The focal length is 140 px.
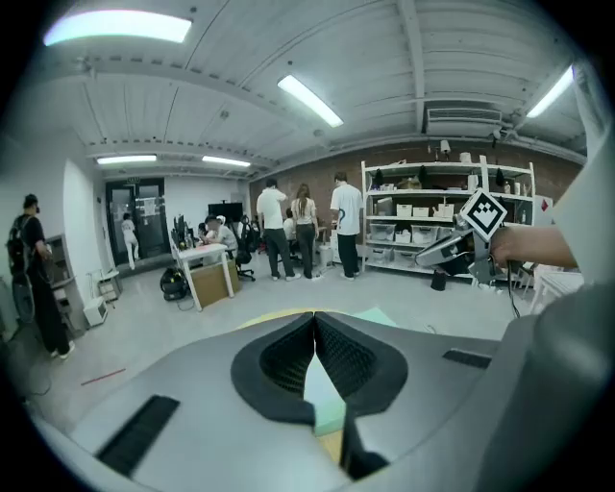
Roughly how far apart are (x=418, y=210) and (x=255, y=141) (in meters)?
3.60

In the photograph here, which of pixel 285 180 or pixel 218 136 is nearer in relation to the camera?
pixel 218 136

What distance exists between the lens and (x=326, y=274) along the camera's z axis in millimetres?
2658

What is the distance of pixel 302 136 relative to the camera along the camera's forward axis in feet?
9.26

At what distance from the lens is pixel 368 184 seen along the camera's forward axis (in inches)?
111.28

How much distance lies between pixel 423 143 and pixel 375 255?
8.237 feet

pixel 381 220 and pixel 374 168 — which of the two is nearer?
pixel 374 168

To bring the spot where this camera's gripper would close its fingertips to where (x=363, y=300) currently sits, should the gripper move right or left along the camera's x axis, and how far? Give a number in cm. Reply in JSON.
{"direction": "right", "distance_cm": 72.0}

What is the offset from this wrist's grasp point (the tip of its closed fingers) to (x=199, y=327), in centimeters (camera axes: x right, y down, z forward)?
(-122.8, 88.2, 115.4)

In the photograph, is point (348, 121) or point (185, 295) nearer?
point (185, 295)

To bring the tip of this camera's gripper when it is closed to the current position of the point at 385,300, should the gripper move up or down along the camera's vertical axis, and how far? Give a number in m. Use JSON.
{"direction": "down", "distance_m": 0.699}

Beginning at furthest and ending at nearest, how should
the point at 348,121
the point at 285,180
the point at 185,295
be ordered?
the point at 285,180 > the point at 348,121 > the point at 185,295

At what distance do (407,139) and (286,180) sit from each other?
3.30 metres

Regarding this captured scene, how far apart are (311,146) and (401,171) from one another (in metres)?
2.29

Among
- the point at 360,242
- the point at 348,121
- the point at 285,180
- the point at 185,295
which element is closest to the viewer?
the point at 185,295

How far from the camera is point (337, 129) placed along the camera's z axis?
254.3 centimetres

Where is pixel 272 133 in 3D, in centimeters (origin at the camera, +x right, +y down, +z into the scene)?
(-76.0, -232.1, 256.9)

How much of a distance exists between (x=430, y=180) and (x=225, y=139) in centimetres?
424.7

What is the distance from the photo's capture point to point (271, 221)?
2.26 metres

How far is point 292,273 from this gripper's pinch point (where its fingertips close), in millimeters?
2406

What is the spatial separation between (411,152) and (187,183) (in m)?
5.89

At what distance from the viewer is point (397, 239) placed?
2.21 metres

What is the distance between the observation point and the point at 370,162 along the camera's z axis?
280.5 centimetres

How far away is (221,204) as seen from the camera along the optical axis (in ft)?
13.97

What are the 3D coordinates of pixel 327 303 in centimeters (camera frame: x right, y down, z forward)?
(23.7, 76.7, 178.2)

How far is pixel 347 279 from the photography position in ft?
7.90

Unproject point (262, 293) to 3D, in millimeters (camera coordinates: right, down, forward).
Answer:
(-683, 745, 2047)
